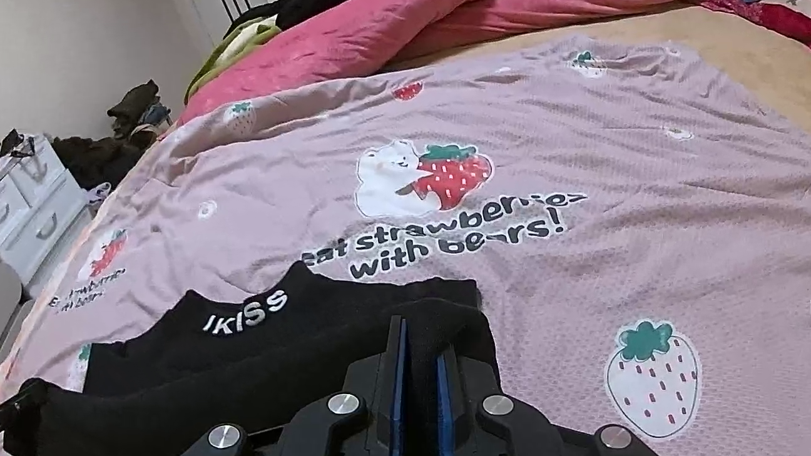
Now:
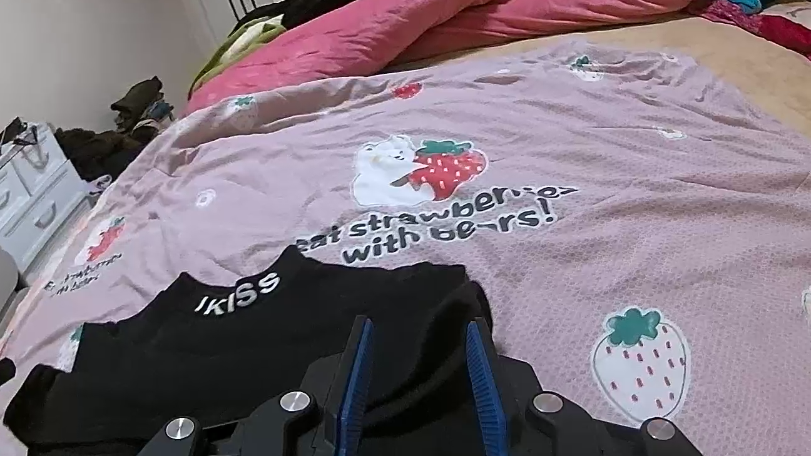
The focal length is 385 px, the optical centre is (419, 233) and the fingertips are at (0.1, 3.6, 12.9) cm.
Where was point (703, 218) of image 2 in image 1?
[713, 225]
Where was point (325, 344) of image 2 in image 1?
[338, 365]
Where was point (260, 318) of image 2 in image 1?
[269, 337]
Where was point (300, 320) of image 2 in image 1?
[310, 339]
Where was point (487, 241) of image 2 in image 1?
[496, 254]
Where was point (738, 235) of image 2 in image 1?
[748, 241]
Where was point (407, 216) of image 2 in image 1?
[414, 227]
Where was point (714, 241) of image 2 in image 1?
[724, 249]
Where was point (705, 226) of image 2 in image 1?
[715, 232]
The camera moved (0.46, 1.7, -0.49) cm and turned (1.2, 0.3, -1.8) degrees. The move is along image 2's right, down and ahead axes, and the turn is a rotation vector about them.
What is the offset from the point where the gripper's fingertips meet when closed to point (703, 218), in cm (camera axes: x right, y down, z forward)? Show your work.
Match in image 1: (713, 225)
Lens distortion: too large to triangulate
Depth by eye ~ 23.1 cm
Right of the camera ~ 21.4 cm
Down from the camera ~ -1.1 cm
From the fingertips = (right, down, depth) - fingertips = (21.4, -1.1, 23.1) - (0.1, 3.6, 12.9) = (21.3, -4.7, 10.2) cm
Between the fingers? no
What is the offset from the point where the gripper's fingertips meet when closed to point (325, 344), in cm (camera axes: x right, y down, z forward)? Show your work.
Match in image 1: (338, 365)
Lens distortion: too large to triangulate
Depth by eye ~ 23.8 cm
Right of the camera ~ -6.1 cm
Down from the camera ~ 7.2 cm
From the fingertips = (right, down, depth) - fingertips = (-6.1, 7.2, 23.8) - (0.1, 3.6, 12.9) = (-6.2, 3.6, 10.9) cm
Between the fingers? no
